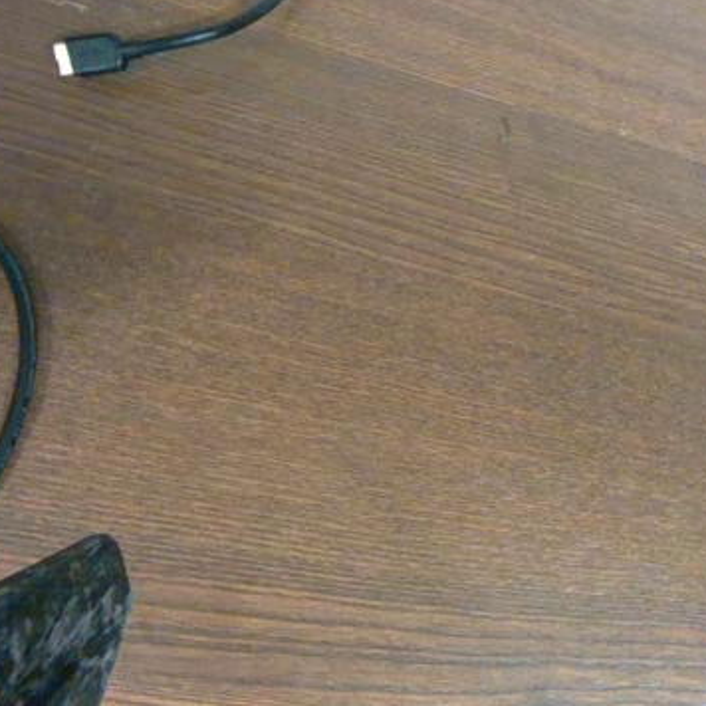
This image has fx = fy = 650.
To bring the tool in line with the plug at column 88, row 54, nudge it left.
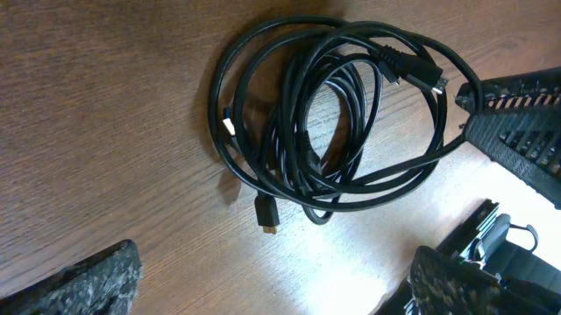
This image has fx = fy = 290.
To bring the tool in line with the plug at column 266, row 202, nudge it left.
